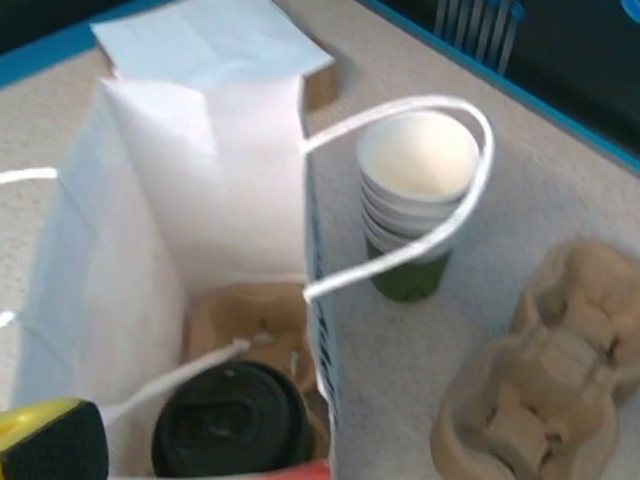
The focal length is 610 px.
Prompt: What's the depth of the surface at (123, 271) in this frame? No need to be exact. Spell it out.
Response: Thirty-seven centimetres.

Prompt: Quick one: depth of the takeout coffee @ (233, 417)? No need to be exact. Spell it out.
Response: Thirty-six centimetres.

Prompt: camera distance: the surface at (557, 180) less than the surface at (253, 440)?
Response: No.

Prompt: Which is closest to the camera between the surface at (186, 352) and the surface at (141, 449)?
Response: The surface at (141, 449).

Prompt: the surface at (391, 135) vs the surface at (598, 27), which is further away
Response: The surface at (598, 27).

